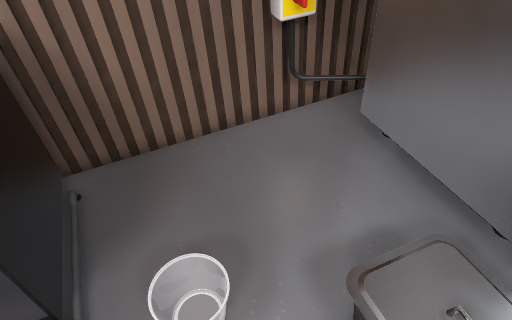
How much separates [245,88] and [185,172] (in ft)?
0.771

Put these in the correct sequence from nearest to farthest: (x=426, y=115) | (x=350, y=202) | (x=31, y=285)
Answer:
(x=31, y=285) < (x=426, y=115) < (x=350, y=202)

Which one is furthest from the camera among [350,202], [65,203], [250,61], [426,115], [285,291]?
[250,61]

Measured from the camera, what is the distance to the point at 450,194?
65.1cm

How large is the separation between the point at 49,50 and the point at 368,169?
0.628 meters

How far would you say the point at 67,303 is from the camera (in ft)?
1.773

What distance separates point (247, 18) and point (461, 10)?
0.388 metres

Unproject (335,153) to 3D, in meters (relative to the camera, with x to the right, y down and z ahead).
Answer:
(0.172, -0.014, 0.754)

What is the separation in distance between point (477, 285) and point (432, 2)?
402mm

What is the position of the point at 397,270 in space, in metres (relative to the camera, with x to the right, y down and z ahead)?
(0.180, 0.140, 0.443)

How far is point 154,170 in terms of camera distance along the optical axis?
75.1 centimetres

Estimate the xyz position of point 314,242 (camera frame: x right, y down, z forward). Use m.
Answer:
(0.099, 0.140, 0.593)

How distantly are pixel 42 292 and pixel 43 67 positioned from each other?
386 mm

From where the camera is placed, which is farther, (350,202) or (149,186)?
(149,186)

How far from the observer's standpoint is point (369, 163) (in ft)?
2.379

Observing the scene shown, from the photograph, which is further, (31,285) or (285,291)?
(285,291)

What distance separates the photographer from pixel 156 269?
57.4 centimetres

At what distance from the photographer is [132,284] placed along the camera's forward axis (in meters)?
0.557

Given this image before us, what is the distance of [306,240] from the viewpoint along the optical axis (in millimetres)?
597

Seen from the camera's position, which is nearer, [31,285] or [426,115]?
[31,285]

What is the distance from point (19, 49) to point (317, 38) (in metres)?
0.590

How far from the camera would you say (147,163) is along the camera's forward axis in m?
0.769

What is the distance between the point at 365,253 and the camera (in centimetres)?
57.2
